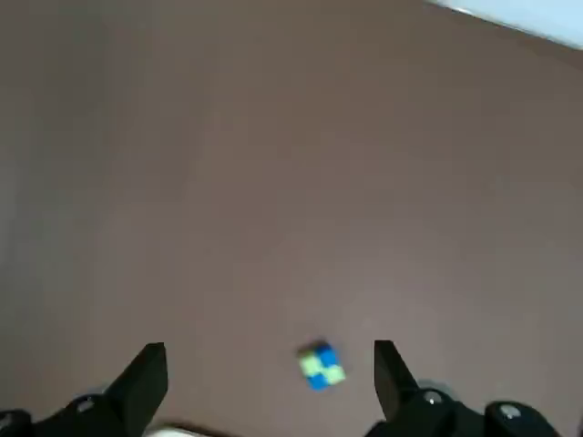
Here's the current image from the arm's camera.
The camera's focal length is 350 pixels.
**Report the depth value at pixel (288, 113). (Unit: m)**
Approx. 0.443 metres.

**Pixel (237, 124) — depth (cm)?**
Approx. 43.9 centimetres.

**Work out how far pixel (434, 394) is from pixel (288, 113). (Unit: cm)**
Approx. 39.5 centimetres.

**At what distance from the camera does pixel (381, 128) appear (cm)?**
Approx. 45.2 centimetres.

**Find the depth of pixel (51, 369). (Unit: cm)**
Approx. 42.8 centimetres.

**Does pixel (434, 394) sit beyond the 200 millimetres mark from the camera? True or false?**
False.

